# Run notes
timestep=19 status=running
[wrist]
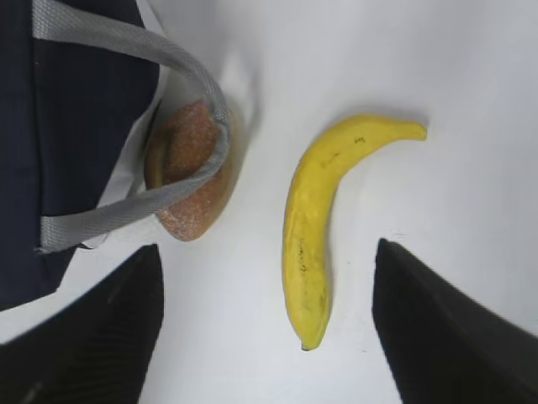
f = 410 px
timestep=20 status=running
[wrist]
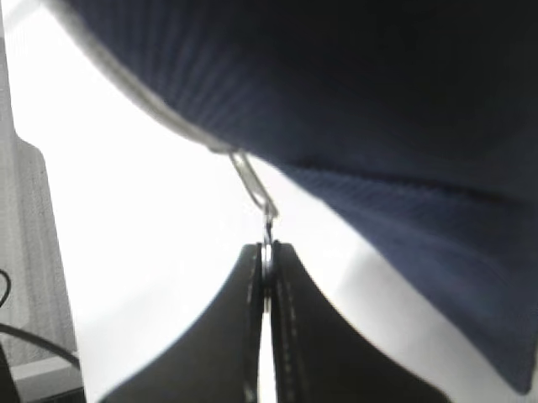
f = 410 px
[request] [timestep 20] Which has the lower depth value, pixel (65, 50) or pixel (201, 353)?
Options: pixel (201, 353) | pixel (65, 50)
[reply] pixel (201, 353)
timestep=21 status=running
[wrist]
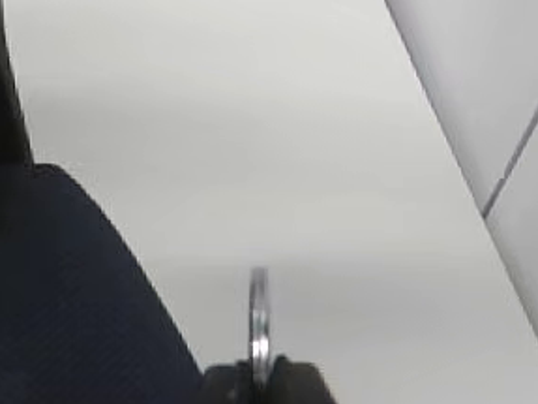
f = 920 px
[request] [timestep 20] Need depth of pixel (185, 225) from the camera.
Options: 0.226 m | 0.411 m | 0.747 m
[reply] 0.226 m
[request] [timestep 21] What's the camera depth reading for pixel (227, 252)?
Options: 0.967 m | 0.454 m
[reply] 0.454 m
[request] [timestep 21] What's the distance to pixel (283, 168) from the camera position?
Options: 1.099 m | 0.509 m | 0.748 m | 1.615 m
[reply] 0.509 m
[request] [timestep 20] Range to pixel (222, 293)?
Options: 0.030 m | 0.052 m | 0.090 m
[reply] 0.090 m
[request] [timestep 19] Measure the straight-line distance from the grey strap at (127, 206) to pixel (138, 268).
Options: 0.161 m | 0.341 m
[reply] 0.161 m
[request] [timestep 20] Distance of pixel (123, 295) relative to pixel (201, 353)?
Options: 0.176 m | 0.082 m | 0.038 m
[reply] 0.176 m
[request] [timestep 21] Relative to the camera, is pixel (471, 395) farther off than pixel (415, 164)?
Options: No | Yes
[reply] No
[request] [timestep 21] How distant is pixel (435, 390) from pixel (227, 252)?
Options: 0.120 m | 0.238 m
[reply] 0.120 m
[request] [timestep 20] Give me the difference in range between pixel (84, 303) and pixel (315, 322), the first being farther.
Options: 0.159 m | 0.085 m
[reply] 0.159 m
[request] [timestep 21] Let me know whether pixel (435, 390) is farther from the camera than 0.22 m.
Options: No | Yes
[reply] Yes
